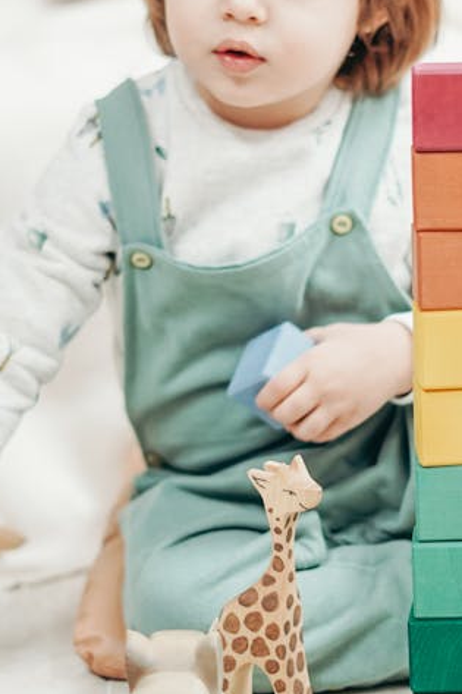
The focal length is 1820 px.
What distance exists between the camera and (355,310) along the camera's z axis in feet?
3.58

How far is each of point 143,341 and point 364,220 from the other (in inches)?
6.1

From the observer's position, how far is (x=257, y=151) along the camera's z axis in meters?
1.10

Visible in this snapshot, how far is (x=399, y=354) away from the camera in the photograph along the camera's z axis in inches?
40.2

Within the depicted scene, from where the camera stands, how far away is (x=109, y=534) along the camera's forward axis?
1.24 m

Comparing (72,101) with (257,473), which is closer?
(257,473)

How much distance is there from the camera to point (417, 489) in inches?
33.4

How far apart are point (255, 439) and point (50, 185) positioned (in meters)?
0.20

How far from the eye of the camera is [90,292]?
1.12 metres

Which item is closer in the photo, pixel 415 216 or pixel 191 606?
pixel 415 216

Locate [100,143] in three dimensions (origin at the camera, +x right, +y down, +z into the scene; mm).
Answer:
(-80, -125, 1113)

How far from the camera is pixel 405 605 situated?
103cm

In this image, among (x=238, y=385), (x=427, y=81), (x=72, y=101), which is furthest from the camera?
(x=72, y=101)

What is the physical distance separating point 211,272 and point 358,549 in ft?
0.61

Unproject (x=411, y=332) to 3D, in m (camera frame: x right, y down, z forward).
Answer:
(0.10, -0.01, 1.04)

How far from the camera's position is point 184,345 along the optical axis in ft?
3.61

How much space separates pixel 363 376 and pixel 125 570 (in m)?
0.21

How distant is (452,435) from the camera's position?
84 cm

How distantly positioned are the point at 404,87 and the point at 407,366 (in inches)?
8.0

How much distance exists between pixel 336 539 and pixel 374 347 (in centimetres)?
14

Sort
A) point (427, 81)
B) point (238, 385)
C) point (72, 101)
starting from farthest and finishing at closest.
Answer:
1. point (72, 101)
2. point (238, 385)
3. point (427, 81)

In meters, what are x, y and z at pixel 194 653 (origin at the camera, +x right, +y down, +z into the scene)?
(-0.02, 0.16, 0.93)

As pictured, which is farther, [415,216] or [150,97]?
[150,97]
